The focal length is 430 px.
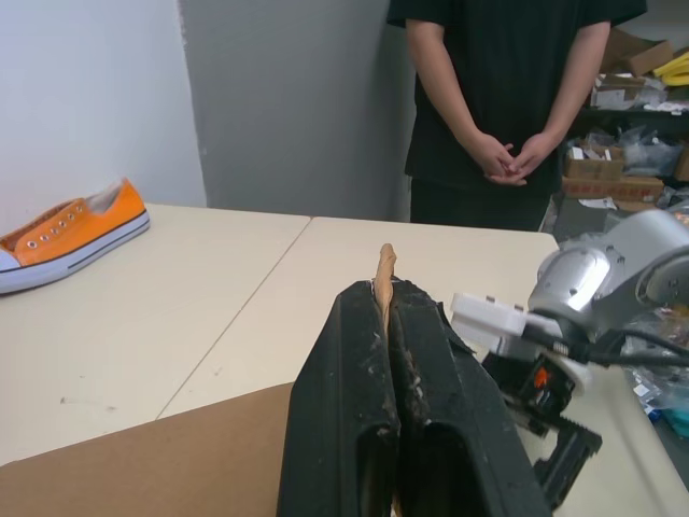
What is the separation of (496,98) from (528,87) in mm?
64

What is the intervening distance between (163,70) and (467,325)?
851 mm

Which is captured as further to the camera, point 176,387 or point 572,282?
point 176,387

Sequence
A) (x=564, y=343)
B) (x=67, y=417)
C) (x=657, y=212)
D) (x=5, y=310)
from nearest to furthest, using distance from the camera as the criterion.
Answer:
1. (x=564, y=343)
2. (x=657, y=212)
3. (x=67, y=417)
4. (x=5, y=310)

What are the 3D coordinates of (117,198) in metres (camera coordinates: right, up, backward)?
(-0.345, 0.095, -0.635)

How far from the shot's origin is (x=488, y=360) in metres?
0.272

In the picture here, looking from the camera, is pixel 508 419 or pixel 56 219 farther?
pixel 56 219

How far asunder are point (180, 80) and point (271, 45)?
207 mm

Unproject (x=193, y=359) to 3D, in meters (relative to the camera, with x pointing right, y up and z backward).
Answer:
(-0.145, -0.093, -0.401)

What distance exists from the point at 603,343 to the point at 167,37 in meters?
0.920

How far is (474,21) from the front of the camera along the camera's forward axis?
830 millimetres

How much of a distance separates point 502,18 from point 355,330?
0.946 metres

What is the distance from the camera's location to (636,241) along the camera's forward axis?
26.8 centimetres

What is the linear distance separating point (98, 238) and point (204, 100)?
0.486 meters

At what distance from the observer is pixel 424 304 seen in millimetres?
78

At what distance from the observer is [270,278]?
1.751 ft

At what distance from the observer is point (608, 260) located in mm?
276

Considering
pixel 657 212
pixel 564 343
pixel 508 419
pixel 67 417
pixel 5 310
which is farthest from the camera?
pixel 5 310

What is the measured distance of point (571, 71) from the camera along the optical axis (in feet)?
2.809

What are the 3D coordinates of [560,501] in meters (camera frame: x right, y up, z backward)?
(0.115, -0.130, -0.228)

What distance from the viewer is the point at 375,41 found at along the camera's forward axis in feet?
3.086

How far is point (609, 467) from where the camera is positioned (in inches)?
11.59
